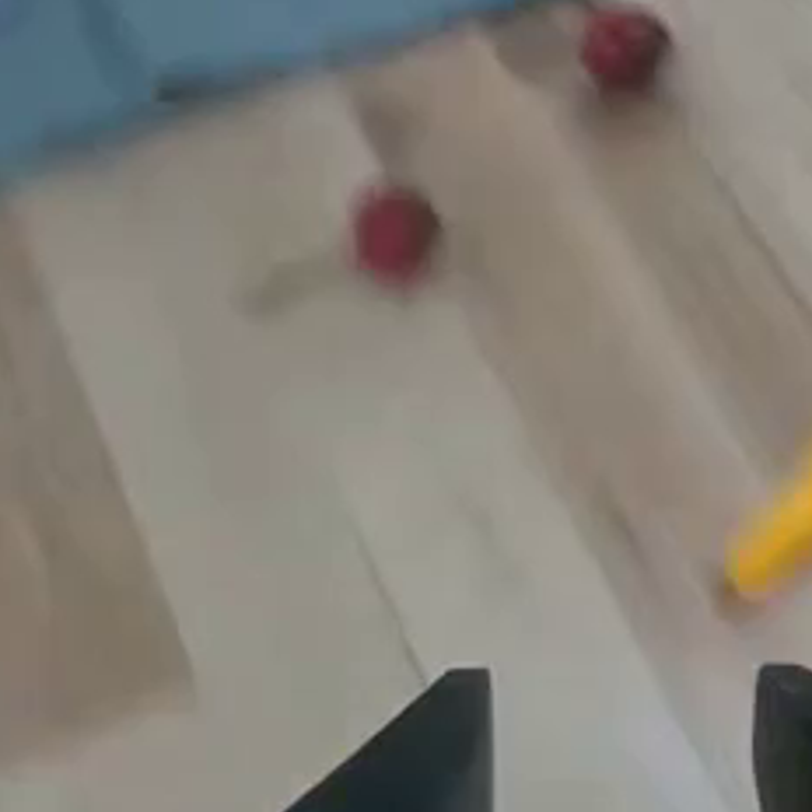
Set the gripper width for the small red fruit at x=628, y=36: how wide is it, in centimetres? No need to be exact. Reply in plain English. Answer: I'd say 2 cm.
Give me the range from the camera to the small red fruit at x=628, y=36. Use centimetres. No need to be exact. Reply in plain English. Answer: Roughly 29 cm from the viewpoint.
